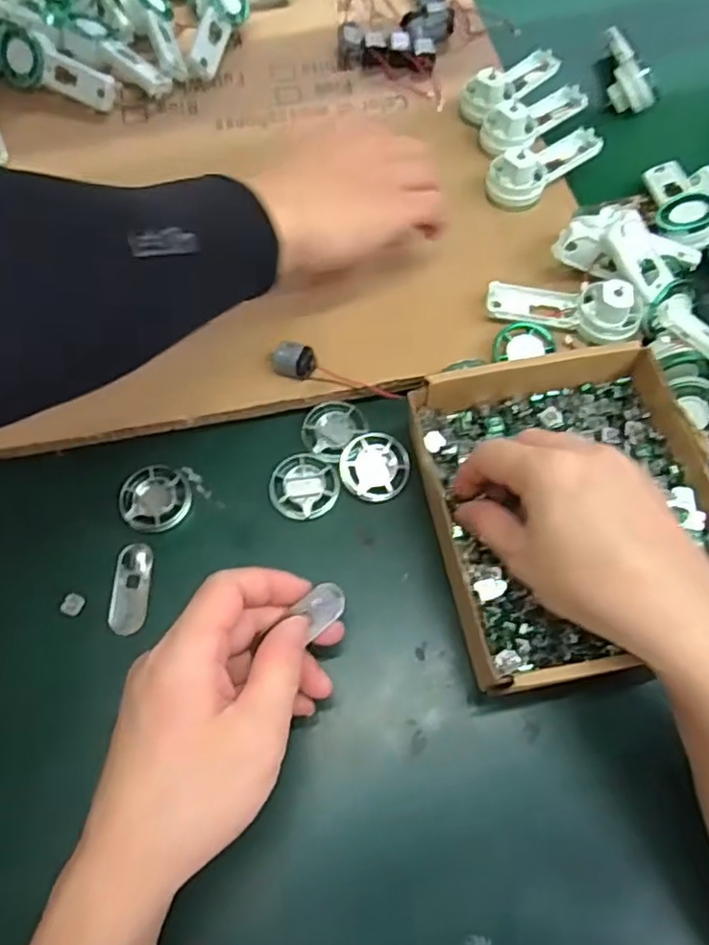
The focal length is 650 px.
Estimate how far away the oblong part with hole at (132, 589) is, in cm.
35.8
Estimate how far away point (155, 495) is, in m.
0.38
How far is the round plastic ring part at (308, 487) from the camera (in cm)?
38.5
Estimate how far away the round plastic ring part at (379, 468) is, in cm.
38.3
